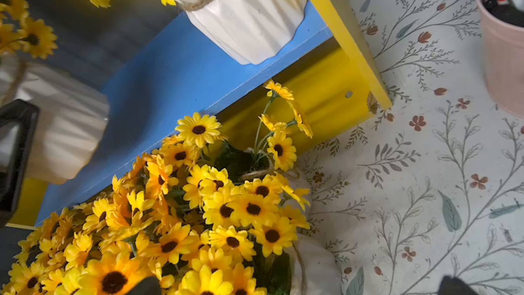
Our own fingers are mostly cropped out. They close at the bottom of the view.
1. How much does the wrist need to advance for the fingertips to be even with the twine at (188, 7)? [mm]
Around 170 millimeters.
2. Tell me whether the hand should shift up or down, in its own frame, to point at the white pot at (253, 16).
Up.
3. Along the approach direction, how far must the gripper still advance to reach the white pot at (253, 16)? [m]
Around 0.17 meters.
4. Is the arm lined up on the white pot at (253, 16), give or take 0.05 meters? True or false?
False.
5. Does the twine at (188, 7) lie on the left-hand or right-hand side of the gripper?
Left.
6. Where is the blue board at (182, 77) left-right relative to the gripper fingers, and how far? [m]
Left by 0.15 meters.
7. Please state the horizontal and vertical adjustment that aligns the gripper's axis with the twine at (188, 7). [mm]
Left by 90 millimeters and up by 70 millimeters.
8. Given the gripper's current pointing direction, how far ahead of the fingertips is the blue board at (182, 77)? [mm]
Around 261 millimeters.
